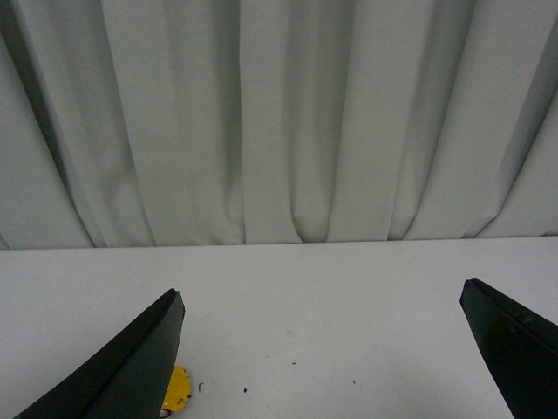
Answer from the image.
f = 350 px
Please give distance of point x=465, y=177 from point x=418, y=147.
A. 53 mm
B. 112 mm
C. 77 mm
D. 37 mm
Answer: C
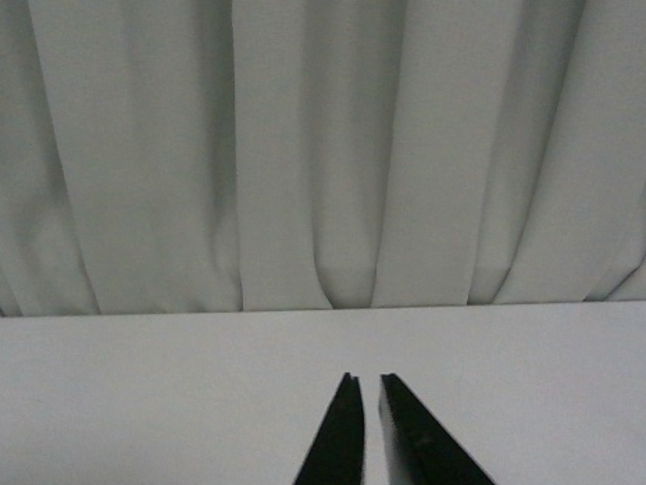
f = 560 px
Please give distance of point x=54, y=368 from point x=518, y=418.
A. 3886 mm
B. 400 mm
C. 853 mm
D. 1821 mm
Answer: B
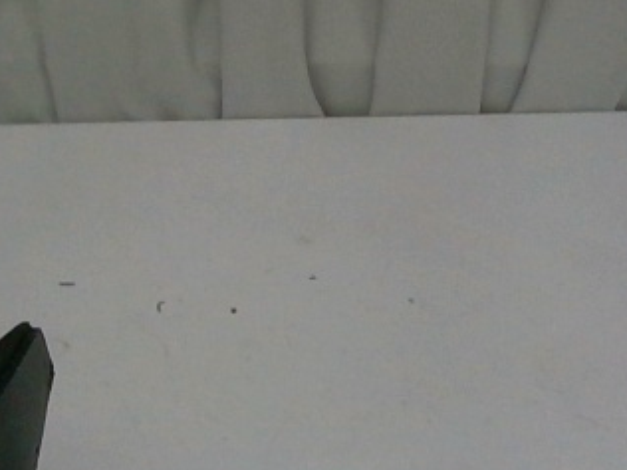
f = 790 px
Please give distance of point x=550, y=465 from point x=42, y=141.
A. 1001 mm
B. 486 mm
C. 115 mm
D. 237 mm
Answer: B
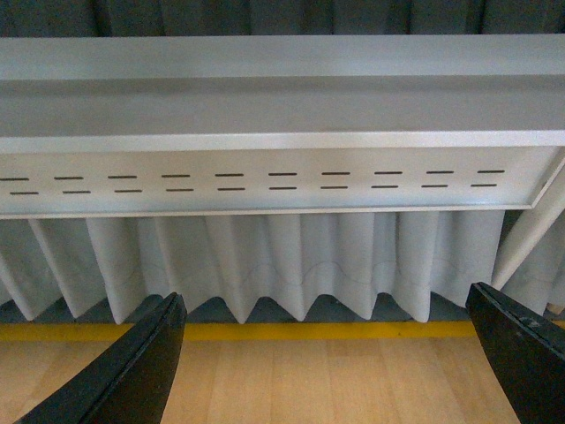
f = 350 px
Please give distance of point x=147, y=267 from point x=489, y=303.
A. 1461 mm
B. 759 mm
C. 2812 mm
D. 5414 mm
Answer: B
